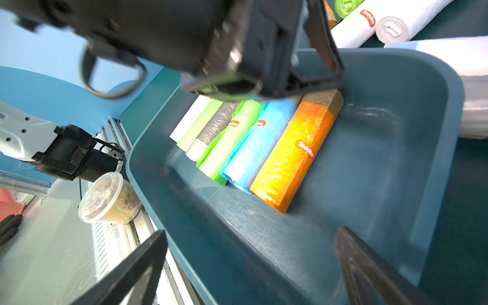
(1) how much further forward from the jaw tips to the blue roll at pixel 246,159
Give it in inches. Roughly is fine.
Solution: I'd say 4 in.
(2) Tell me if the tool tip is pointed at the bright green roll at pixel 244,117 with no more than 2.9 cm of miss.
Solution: yes
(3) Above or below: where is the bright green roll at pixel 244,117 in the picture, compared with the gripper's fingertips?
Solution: In the picture, the bright green roll at pixel 244,117 is above the gripper's fingertips.
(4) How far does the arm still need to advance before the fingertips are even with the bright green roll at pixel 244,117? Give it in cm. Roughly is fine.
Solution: About 17 cm.
